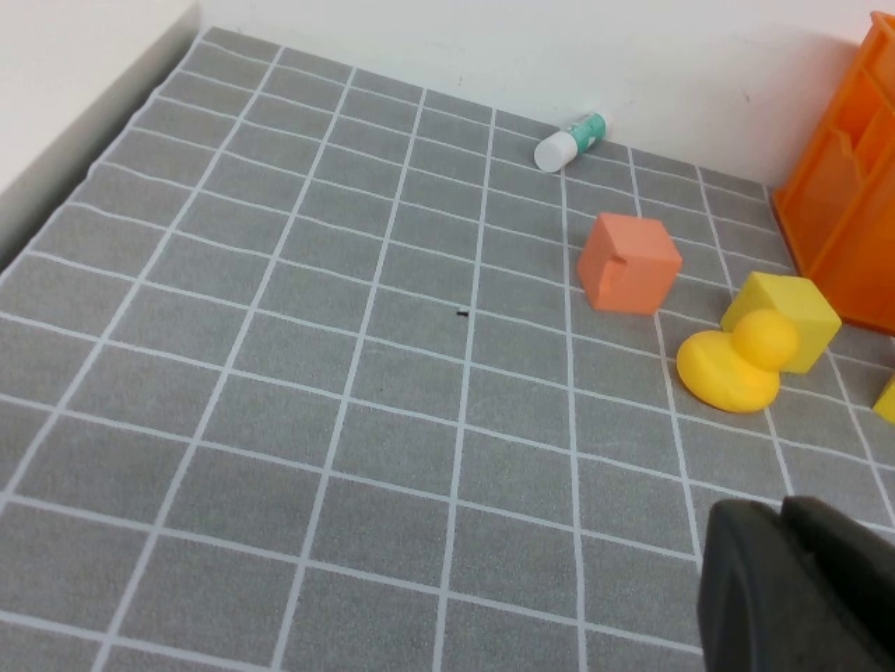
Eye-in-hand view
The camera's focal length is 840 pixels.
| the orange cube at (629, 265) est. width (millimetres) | 56 |
